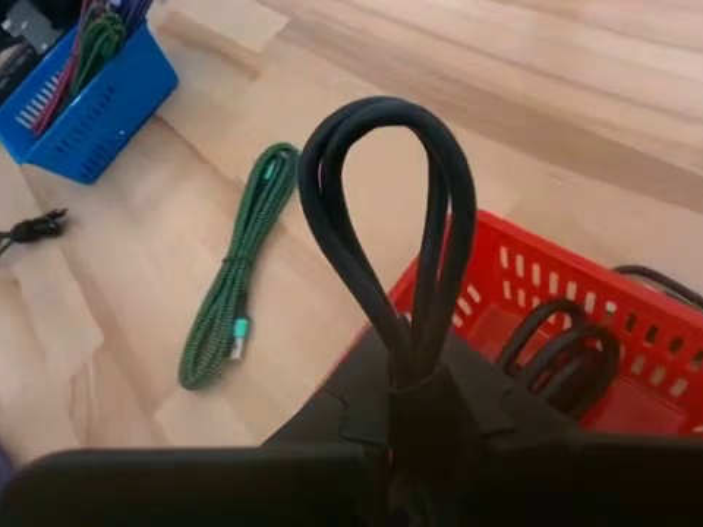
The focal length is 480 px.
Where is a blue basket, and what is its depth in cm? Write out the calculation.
Pixel: (95, 125)
Edge pixels: (29, 163), (149, 33)
Apparent span = sqrt((149 - 29)^2 + (163 - 33)^2) = 177 px
Physical span ≈ 13.9 cm
Distance from the camera = focal length * physical span / apparent span = 480 * 13.9 / 177 = 37.7 cm
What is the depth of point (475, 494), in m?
0.065
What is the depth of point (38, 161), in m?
0.368
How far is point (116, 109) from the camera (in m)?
0.393
